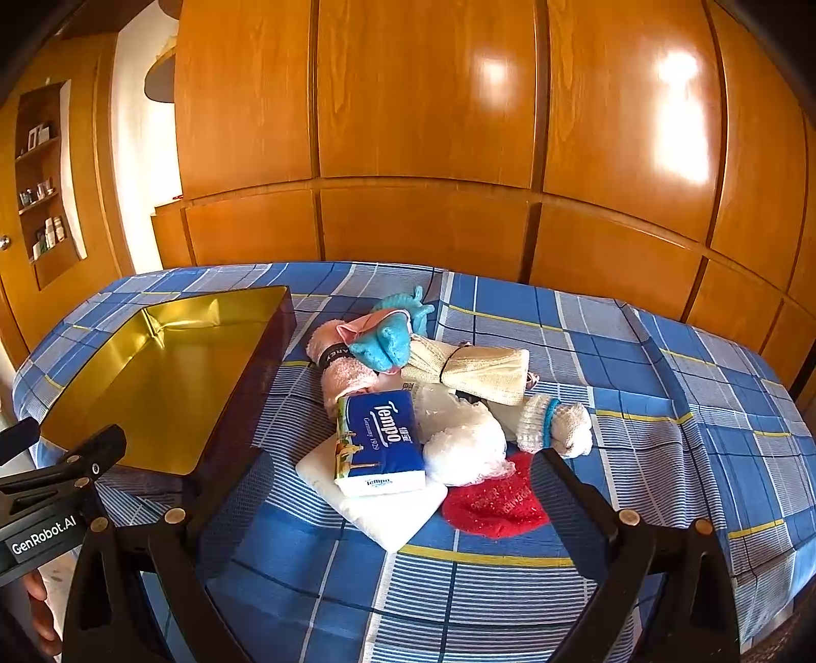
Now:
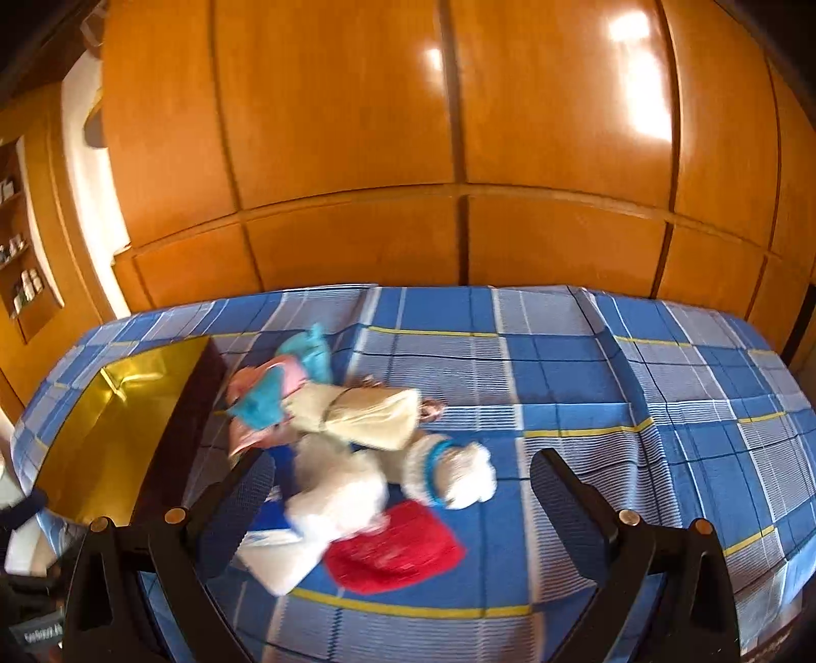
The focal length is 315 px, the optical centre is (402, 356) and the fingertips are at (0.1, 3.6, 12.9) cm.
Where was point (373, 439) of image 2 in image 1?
[491, 392]
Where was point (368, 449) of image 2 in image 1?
[486, 401]
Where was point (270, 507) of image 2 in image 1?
[400, 447]
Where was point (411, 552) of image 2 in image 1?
[536, 496]
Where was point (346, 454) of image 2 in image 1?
[467, 403]
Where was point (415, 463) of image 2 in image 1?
[531, 416]
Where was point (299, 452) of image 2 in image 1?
[422, 396]
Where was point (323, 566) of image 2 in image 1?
[440, 516]
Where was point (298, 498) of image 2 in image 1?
[437, 436]
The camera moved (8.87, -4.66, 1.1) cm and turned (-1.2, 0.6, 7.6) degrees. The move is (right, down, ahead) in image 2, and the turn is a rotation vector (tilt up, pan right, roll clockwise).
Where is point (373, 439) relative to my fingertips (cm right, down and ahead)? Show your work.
In image 1: (491, 392)
Lens distortion: small
Without the rotation = (491, 392) rotated by (1.2, -0.6, -7.6) degrees = (491, 373)
Shift in x = 491 − 373 = 118 px
Pixels from centre = 491 − 402 = 89 px
Depth = (focal length × move right − pixels from centre × move ahead) ÷ shift = (315 × 8.87 − 89 × 1.1) ÷ 118 = (2794.05 − 97.9) ÷ 118 = 2696.15 ÷ 118 = 22.8 cm
Right of the camera ≈ -2.2 cm
Down from the camera ≈ 6.2 cm
From the fingertips = (right, down, depth) − fingertips = (-2.2, 6.2, 22.8) − (0.1, 3.6, 12.9) = (-2.3, 2.6, 9.9) cm
Is that point where the fingertips would close? no
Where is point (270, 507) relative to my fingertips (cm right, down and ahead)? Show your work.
In image 1: (400, 447)
Lens distortion: too large to triangulate
Estimated depth ≈ 17.4 cm
Right of the camera ≈ -8.6 cm
Down from the camera ≈ 9.8 cm
From the fingertips = (right, down, depth) − fingertips = (-8.6, 9.8, 17.4) − (0.1, 3.6, 12.9) = (-8.7, 6.2, 4.5) cm
Is that point where the fingertips would close? no
